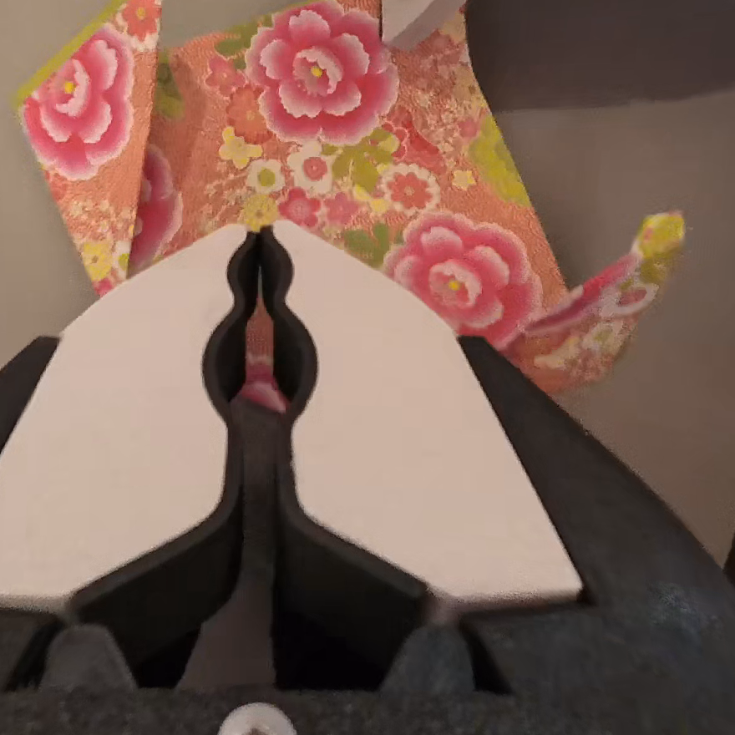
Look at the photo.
Depth reading at point 18,451 in centimeters? Roughly is fine.
Approximately 7cm.
Depth-wise, which is further back, point 570,135 or point 215,573?
Point 570,135.
Distance of point 208,331 from the lens in centimeters? Roughly is fine.
Approximately 9cm.
